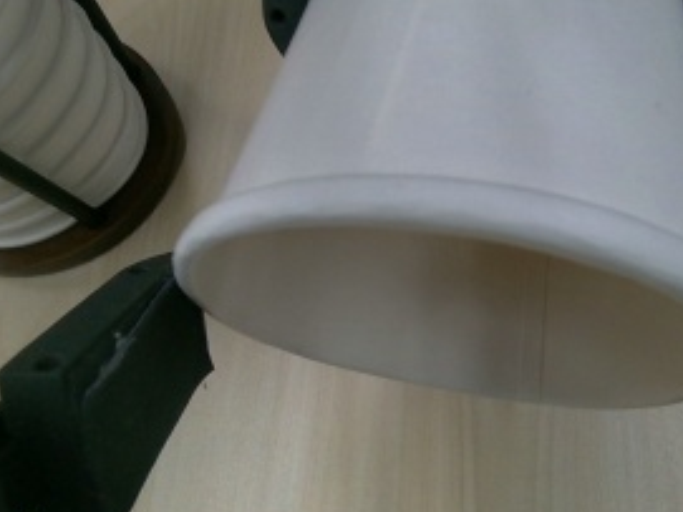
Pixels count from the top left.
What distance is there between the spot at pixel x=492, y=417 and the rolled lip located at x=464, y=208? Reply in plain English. It comes to 6.2 inches.
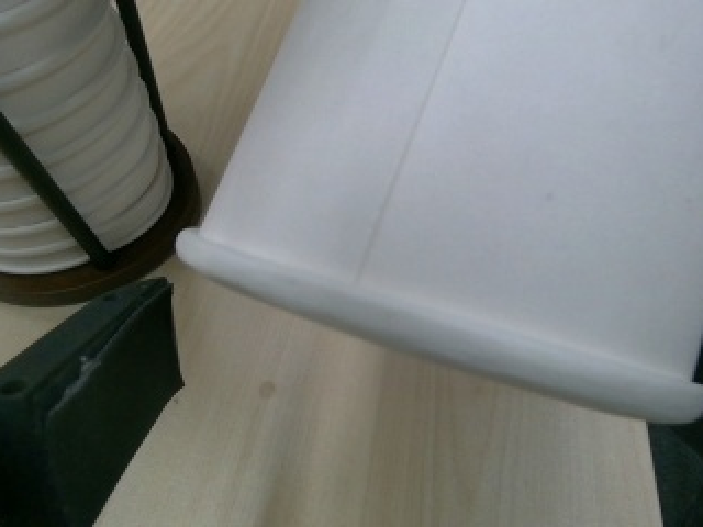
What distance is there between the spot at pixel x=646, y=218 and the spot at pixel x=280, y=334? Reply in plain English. It comes to 6.3 inches.
